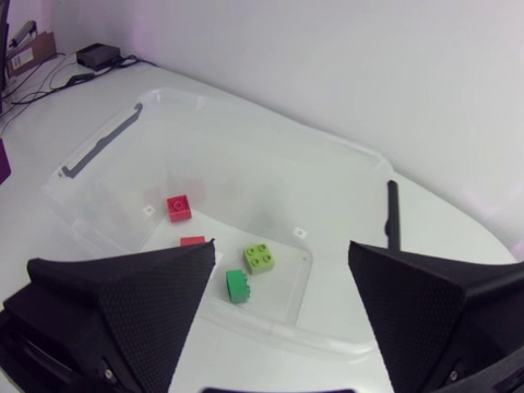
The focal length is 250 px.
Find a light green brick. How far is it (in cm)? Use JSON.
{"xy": [262, 257], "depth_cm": 30.9}
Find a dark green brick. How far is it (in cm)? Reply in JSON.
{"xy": [237, 286], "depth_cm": 25.9}
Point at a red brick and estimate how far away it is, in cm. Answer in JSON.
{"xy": [178, 205], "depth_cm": 33.9}
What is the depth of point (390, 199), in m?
0.19
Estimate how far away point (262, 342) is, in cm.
25.0
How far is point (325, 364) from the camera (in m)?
0.24
